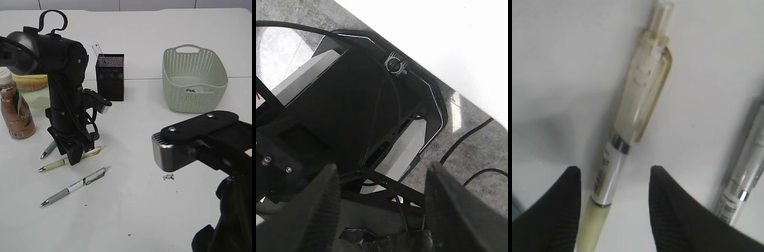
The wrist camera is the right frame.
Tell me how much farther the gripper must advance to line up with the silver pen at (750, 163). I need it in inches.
0.2 in
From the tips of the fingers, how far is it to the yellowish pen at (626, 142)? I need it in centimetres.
2.3 cm
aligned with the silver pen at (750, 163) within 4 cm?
No
